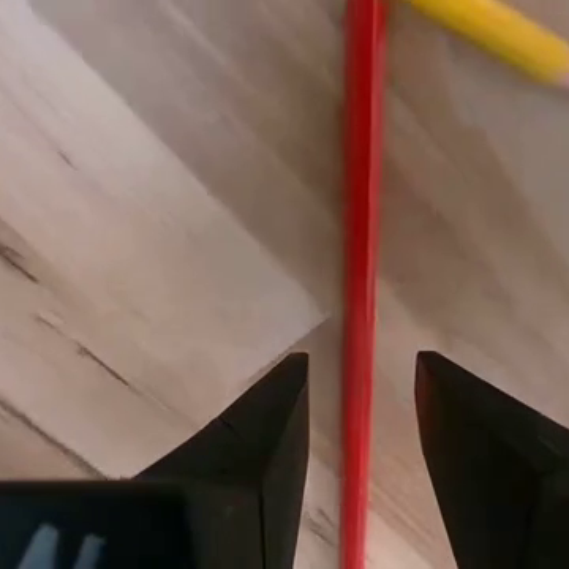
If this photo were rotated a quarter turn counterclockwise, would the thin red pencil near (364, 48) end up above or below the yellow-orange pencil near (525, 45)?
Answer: below
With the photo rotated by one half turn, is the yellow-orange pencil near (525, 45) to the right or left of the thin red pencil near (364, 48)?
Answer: left
